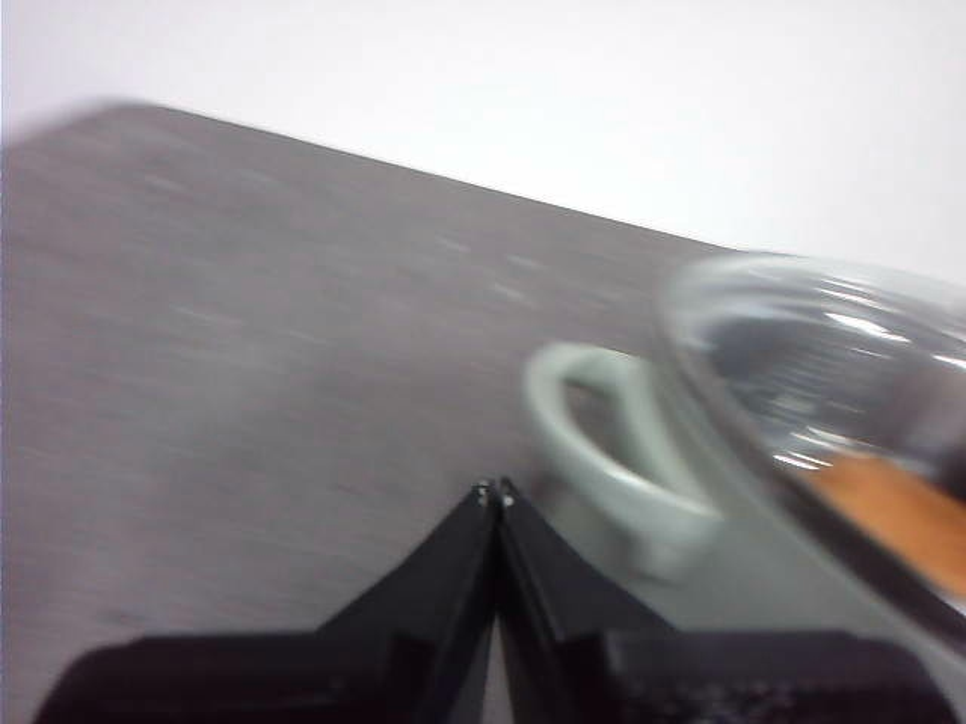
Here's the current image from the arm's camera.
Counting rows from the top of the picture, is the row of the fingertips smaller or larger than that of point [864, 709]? smaller
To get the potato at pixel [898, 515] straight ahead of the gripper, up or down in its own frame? down
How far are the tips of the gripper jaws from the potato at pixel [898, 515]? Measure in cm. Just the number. 23.0
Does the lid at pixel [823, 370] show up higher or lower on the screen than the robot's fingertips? higher
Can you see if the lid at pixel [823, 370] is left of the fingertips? no
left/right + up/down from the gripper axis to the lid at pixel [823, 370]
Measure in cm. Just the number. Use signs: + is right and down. [13.7, 3.2]
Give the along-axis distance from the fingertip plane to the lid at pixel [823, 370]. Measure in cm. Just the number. 15.3
